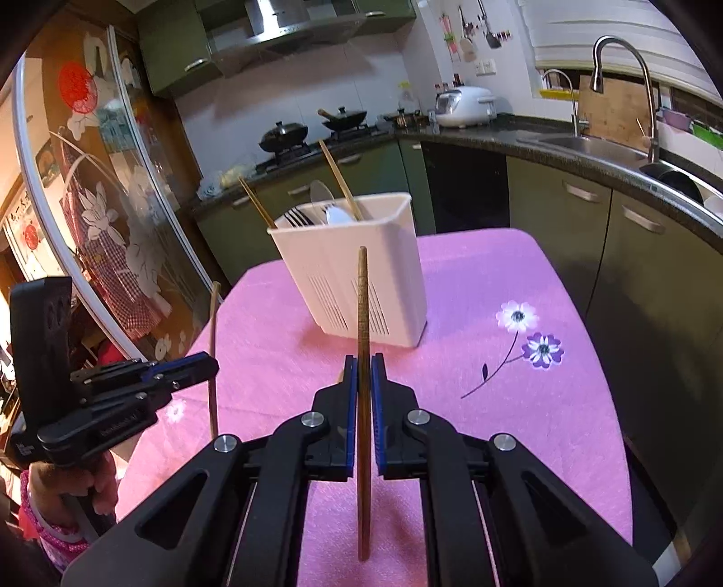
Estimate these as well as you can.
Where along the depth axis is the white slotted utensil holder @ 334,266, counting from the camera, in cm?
26.5
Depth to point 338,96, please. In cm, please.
165.0
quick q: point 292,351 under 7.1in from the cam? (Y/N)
N.
